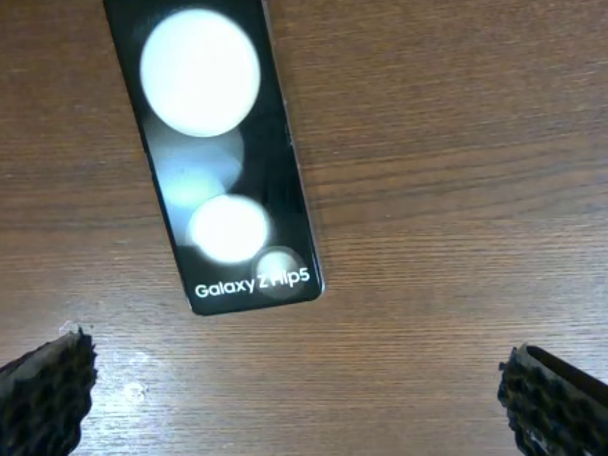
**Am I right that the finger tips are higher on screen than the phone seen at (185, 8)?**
No

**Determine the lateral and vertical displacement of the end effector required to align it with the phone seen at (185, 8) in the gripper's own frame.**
Left: 53 mm / up: 64 mm

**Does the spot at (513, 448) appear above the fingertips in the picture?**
No

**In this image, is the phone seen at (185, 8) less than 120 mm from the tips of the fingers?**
No

